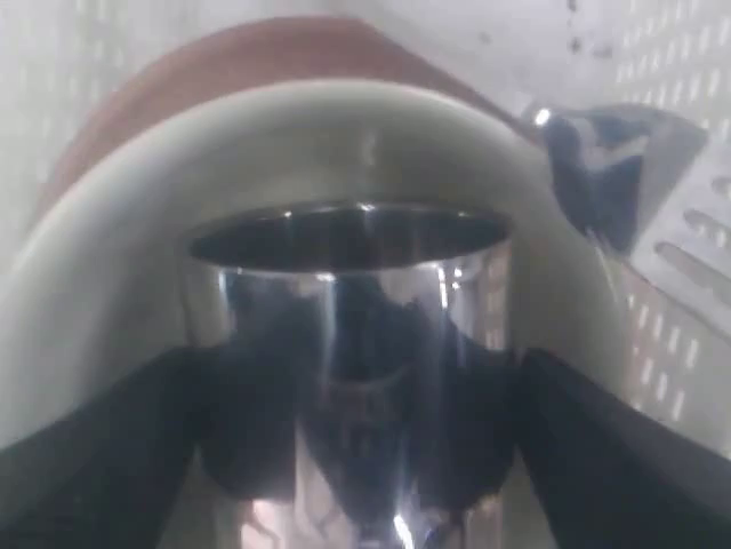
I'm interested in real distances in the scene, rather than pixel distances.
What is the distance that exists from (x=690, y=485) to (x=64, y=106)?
21.2 cm

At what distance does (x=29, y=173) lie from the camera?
0.684ft

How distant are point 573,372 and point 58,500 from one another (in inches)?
3.31

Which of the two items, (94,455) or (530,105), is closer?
(94,455)

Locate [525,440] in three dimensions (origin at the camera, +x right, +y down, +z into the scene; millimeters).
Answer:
(33, 39, 115)

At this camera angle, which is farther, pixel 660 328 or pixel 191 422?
pixel 660 328

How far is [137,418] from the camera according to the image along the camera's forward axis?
0.090 metres

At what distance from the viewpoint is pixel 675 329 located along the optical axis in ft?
0.610

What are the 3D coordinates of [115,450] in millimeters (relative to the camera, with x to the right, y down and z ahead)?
(-36, 29, 82)

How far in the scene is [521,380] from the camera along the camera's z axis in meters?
0.117

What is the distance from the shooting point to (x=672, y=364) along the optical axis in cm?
18.9

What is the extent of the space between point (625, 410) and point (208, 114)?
83mm

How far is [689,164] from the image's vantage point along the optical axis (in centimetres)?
17.2

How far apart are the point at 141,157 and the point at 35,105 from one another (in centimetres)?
14.0

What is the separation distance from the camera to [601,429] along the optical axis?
0.281ft

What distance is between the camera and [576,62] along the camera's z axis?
0.560 feet

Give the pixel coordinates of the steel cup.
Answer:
(353,286)

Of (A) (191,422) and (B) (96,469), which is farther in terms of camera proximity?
(A) (191,422)
